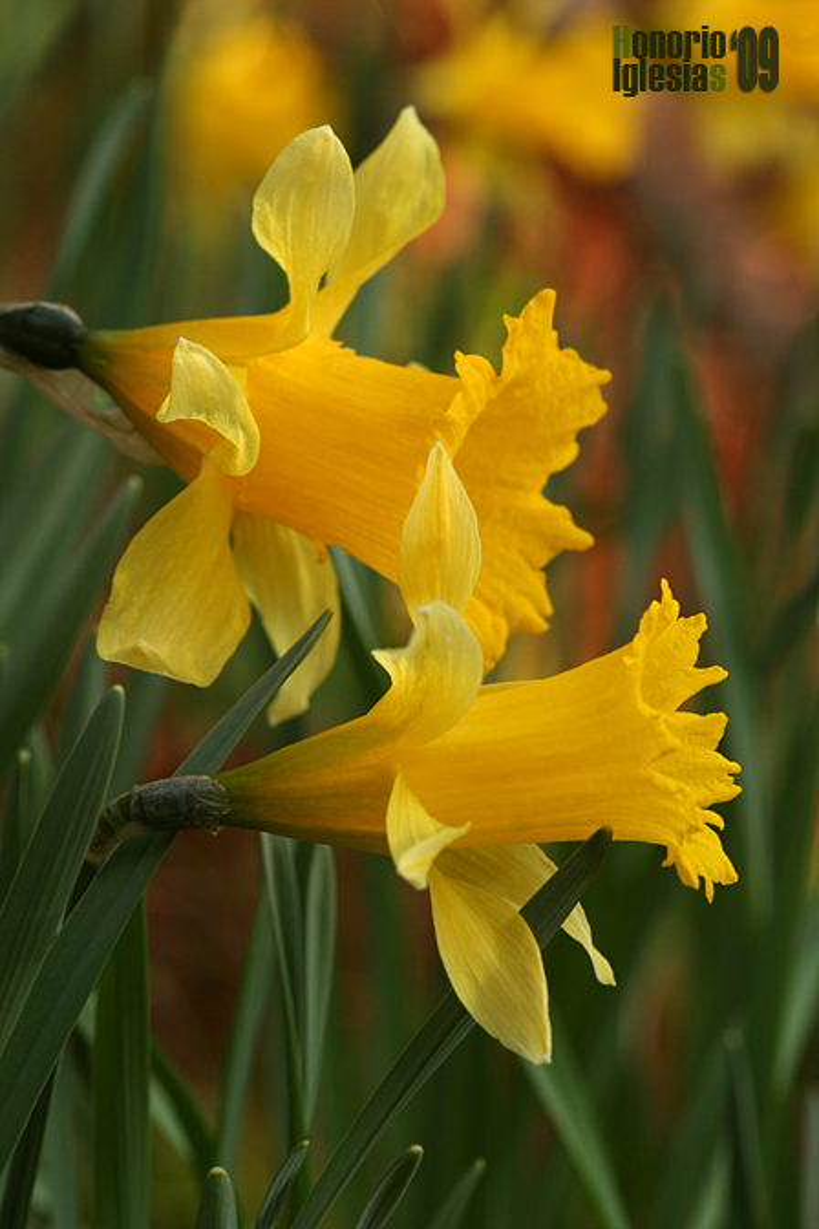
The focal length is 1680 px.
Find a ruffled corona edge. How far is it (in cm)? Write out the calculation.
Position in the image: (684, 737)
Edges: (662, 584), (710, 898)
Apparent span = √((710 - 662)² + (898 - 584)²) = 318 px
Real span ≈ 3.3 cm
Depth = focal length × real span / apparent span = 1680 × 3.3 / 318 = 17.4 cm
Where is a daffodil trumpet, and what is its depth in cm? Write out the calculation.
Position in the image: (501, 769)
Edges: (370, 714), (732, 878)
Apparent span = √((732 - 370)² + (878 - 714)²) = 397 px
Real span ≈ 3.9 cm
Depth = focal length × real span / apparent span = 1680 × 3.9 / 397 = 16.5 cm
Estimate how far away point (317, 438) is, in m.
0.194
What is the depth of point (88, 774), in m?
0.164
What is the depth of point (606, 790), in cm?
16.6
